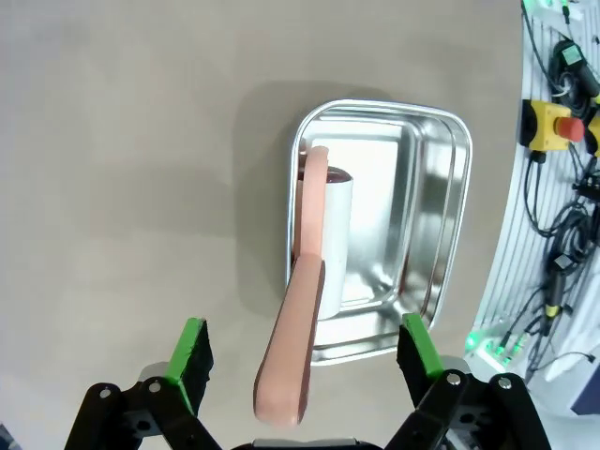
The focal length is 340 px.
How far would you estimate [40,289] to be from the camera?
0.215 meters

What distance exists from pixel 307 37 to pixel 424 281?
21.0cm

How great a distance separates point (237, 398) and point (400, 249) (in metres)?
0.212

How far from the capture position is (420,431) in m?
0.072

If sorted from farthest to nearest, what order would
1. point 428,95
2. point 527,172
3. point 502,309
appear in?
point 502,309 → point 527,172 → point 428,95

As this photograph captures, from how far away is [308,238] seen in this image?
0.190m

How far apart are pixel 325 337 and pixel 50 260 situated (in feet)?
0.754

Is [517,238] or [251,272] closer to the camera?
[251,272]

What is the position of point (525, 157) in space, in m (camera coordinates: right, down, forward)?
(0.386, -0.123, 0.484)

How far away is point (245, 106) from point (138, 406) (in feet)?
0.616

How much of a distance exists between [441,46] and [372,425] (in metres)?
0.429

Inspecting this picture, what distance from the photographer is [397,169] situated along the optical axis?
0.859ft

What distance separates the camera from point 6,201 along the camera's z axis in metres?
0.185

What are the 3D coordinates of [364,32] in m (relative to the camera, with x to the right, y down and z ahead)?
(0.047, -0.143, 0.215)

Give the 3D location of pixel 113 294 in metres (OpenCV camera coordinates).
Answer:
(-0.145, 0.050, 0.235)

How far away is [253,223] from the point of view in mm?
247

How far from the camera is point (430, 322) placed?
0.844 ft

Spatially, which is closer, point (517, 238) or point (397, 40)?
point (397, 40)

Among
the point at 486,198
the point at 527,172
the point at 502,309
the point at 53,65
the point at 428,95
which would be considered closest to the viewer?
the point at 53,65

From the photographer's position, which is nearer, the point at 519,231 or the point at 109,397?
the point at 109,397

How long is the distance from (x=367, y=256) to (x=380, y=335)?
0.220 ft

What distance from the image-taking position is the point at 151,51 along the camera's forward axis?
0.185m

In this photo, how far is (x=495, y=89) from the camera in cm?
25.9
